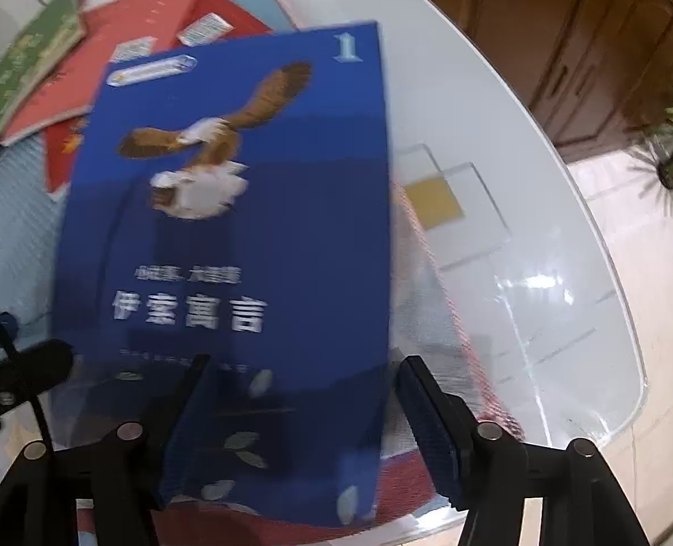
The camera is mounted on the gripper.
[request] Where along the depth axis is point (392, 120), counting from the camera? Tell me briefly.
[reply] The distance from the camera to point (392, 120) is 15.8 cm.
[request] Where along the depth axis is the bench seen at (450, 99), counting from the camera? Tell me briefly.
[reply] The distance from the camera to the bench seen at (450, 99) is 15.8 cm.
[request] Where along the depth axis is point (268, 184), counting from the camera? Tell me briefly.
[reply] The distance from the camera to point (268, 184) is 13.6 cm.
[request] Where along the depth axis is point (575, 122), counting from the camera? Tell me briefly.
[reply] The distance from the camera to point (575, 122) is 67.2 cm.
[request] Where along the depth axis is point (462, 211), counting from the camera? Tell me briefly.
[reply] The distance from the camera to point (462, 211) is 14.5 cm.
